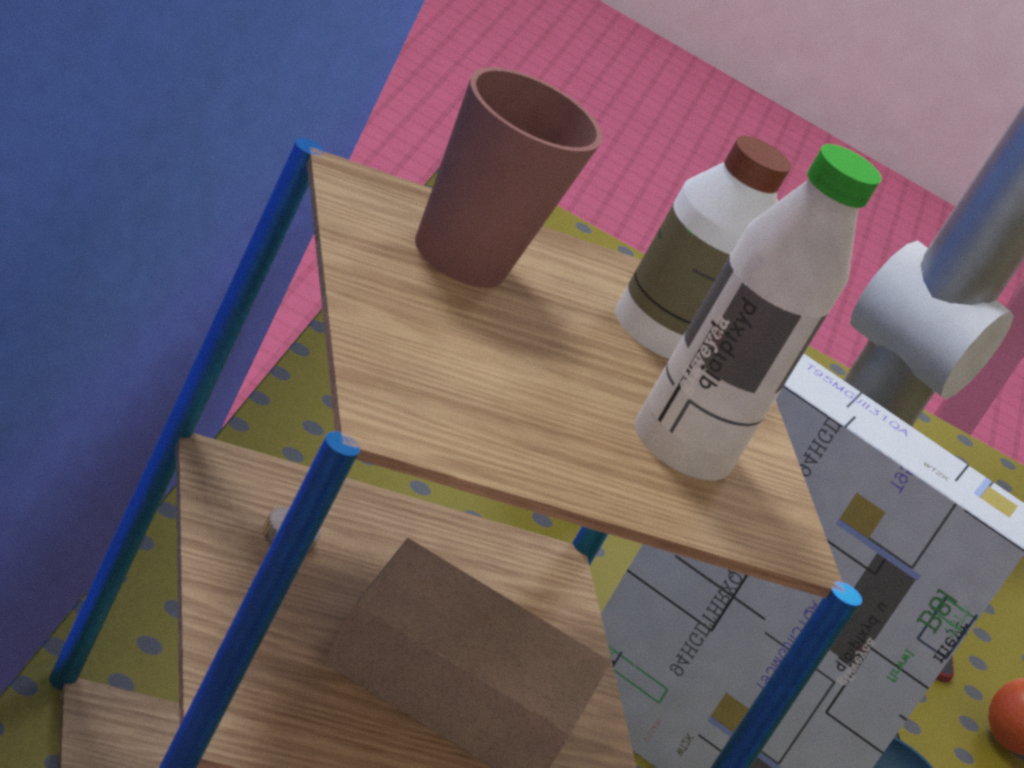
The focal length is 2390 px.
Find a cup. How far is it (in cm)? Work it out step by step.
Pixel: (502, 174)
Edge pixels: (475, 285), (545, 82)
Span in pixels = √((545 − 475)² + (285 − 82)²) = 215 px
True span ≈ 10.5 cm
Depth = focal length × true span / span in pixels = 2390 × 10.5 / 215 = 116.7 cm
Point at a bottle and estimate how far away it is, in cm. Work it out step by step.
Pixel: (698, 242)
Edge pixels: (632, 336), (765, 142)
Span in pixels = √((765 − 632)² + (336 − 142)²) = 235 px
True span ≈ 11.6 cm
Depth = focal length × true span / span in pixels = 2390 × 11.6 / 235 = 118.0 cm
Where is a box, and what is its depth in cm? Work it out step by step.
Pixel: (466, 661)
Edge pixels: (360, 597), (573, 727)
Span in pixels = √((573 − 360)² + (727 − 597)²) = 250 px
True span ≈ 12.2 cm
Depth = focal length × true span / span in pixels = 2390 × 12.2 / 250 = 116.6 cm
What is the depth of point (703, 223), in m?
1.159
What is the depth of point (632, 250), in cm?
219.1
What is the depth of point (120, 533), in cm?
132.7
